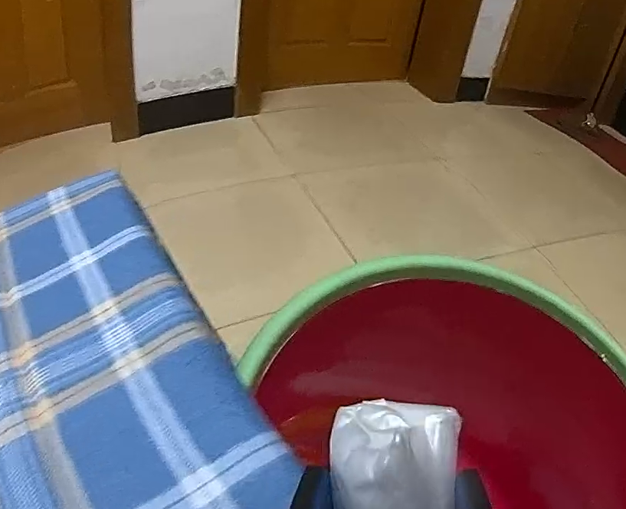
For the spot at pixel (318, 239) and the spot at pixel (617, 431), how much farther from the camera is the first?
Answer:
The spot at pixel (318, 239) is farther by 95.0 cm.
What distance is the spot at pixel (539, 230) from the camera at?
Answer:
That's 129.4 cm.
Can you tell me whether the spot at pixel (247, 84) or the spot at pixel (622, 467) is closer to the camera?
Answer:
The spot at pixel (622, 467), by the look of it.
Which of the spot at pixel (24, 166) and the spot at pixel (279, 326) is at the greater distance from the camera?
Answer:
Probably the spot at pixel (24, 166).
